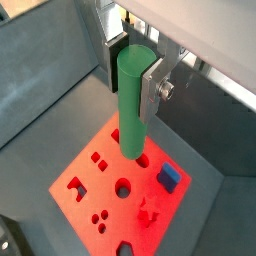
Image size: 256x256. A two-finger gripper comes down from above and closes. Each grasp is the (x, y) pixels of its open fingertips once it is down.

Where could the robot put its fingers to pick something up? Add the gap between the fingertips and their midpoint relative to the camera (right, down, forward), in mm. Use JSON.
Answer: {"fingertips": [[135, 201], [160, 225]], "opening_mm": 57, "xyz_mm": [45, 126, 305]}

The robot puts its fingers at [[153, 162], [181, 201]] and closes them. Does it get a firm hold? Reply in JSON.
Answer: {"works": true}

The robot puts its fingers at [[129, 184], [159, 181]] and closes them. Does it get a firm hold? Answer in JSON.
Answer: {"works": false, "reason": "finger_hits_object"}

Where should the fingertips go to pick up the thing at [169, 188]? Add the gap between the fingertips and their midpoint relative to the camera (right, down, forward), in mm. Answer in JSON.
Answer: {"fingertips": [[159, 190], [176, 168]], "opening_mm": 55, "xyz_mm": [92, 83, 335]}

